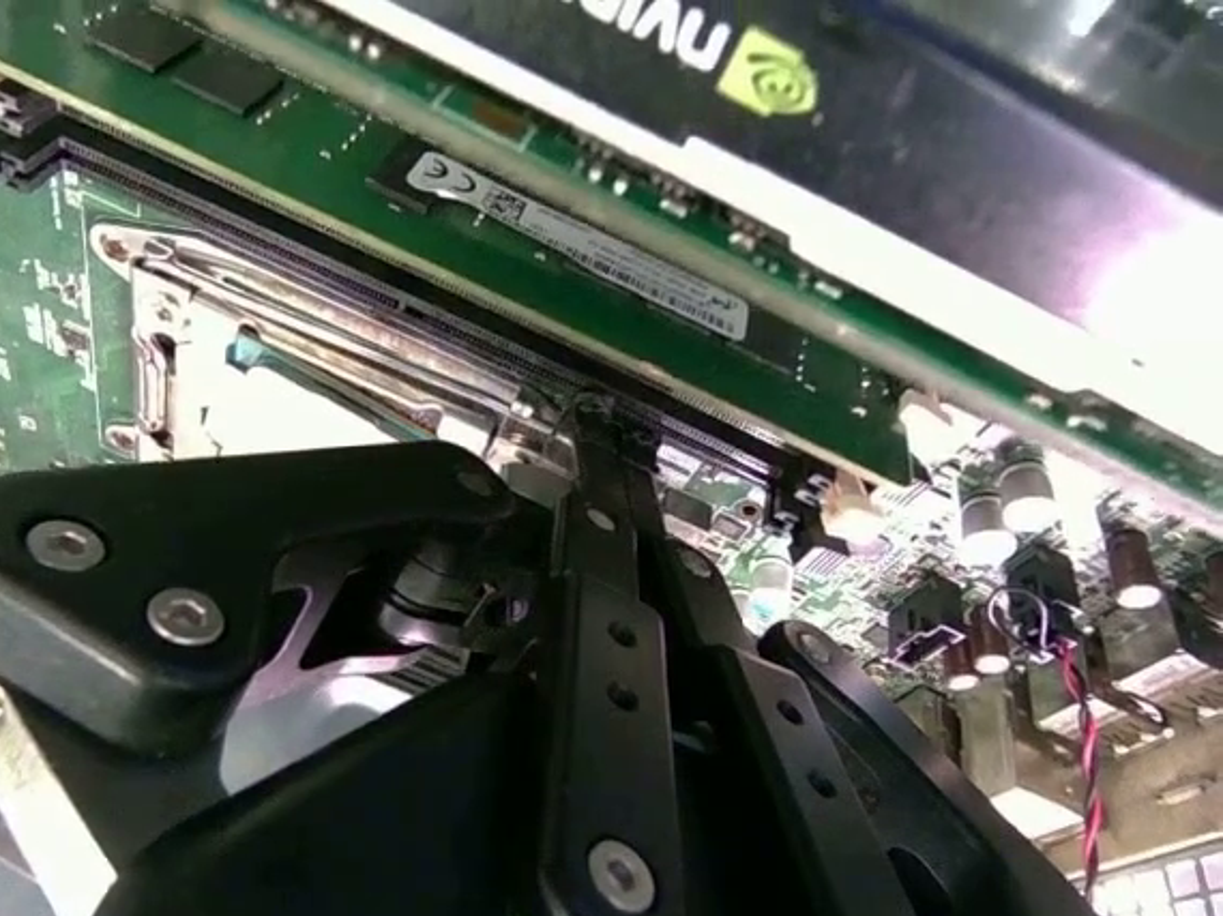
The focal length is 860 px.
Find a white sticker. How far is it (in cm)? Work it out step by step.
Pixel: (676, 290)
Endpoints: (416, 166), (745, 323)
Size in pixels = sqrt((745 - 416)**2 + (323 - 166)**2) = 365 px
True size ~ 4.7 cm
Distance from the camera = focal length * true size / size in pixels = 860 * 4.7 / 365 = 11.1 cm
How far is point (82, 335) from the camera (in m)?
0.173
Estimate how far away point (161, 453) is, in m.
0.187
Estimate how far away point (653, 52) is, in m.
0.043
